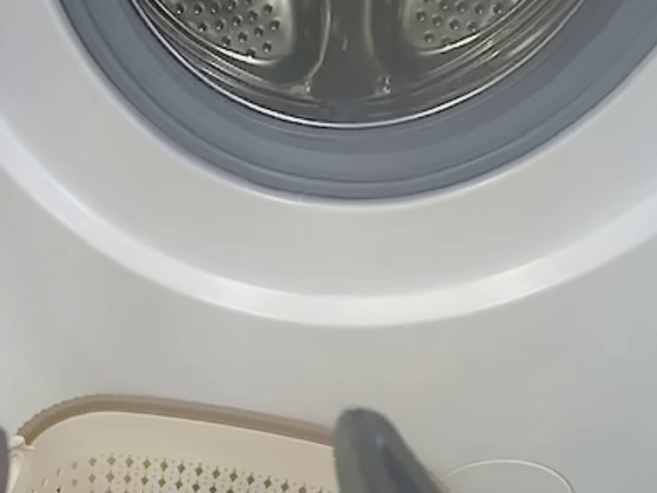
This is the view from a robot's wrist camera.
How far away from the viewer does the spot at pixel (259,86) sit? (in centimeters) Tell me briefly. -> Maybe 46.6 centimeters.
How far away from the viewer does the spot at pixel (271,328) sit? (in centimeters) Tell me briefly. -> Maybe 50.0 centimeters.
How far away from the viewer does the spot at pixel (328,119) sit? (in centimeters) Tell me briefly. -> Maybe 47.7 centimeters.
